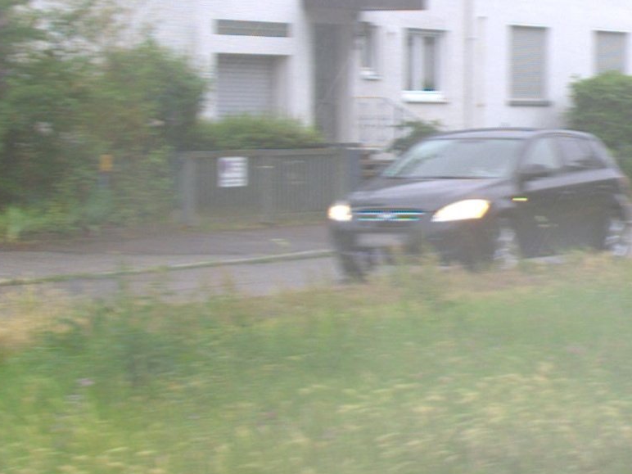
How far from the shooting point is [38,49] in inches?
1477

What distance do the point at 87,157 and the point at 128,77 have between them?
3.73 ft

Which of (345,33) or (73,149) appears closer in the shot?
(73,149)

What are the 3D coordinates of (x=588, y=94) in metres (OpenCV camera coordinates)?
(5.28, -2.75, 54.29)

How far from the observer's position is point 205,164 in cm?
3718

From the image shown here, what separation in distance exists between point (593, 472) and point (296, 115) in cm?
3182

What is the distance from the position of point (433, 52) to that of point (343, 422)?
1531 inches

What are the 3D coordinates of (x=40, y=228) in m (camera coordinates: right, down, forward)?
(-3.31, -0.10, 34.00)

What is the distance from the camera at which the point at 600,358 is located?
12.4 m

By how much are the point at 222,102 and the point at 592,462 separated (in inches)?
1241

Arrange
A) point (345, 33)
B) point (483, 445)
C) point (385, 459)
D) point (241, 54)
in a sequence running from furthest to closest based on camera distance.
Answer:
point (345, 33)
point (241, 54)
point (483, 445)
point (385, 459)

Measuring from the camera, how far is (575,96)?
53.8 metres

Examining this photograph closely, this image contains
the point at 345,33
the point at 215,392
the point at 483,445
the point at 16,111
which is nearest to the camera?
the point at 483,445

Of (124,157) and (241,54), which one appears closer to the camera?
(124,157)

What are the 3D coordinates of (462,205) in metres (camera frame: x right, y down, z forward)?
(1.43, -0.31, 27.25)

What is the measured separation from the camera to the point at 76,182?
3565cm

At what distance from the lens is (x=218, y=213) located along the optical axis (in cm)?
3739

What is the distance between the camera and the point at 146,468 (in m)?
10.1

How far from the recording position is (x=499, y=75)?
50.8 m

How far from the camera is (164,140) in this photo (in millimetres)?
36780

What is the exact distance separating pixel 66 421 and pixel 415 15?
1502 inches

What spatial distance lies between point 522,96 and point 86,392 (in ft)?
133

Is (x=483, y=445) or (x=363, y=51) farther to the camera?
(x=363, y=51)
